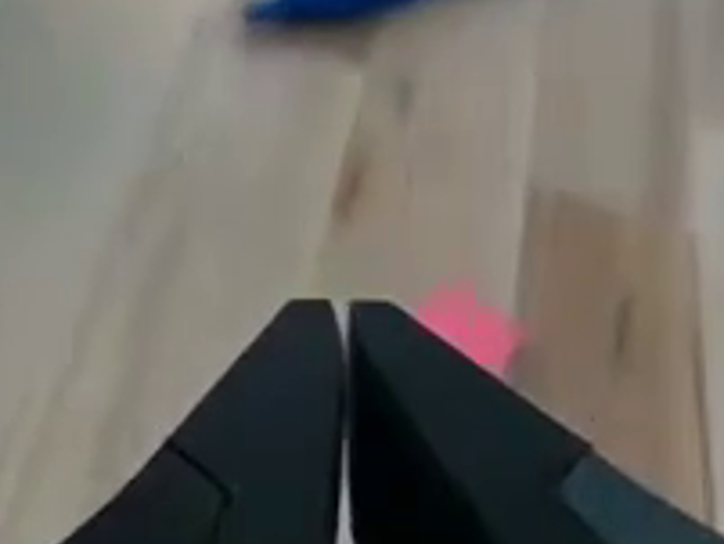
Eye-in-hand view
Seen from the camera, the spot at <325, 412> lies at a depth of 0.082 metres.
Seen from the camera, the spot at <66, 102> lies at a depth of 0.255 metres.
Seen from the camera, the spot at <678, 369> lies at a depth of 0.264 metres.
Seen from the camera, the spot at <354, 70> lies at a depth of 0.293 metres.
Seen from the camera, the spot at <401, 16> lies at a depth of 0.314 metres.
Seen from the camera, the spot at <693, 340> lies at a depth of 0.271 metres.
